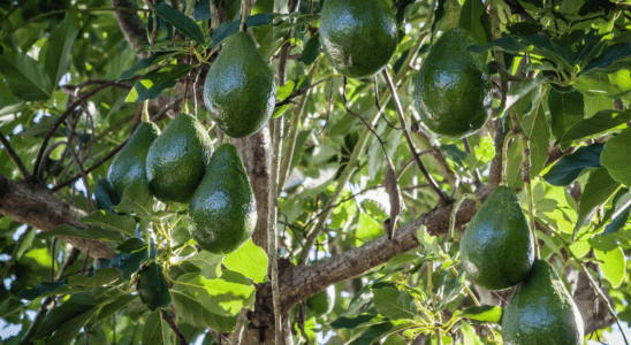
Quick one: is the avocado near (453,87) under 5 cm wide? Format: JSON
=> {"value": false}
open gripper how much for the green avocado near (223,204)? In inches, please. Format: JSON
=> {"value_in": 3}
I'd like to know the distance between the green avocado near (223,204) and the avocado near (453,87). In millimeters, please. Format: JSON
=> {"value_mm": 258}
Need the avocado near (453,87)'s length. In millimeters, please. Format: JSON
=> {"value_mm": 109}
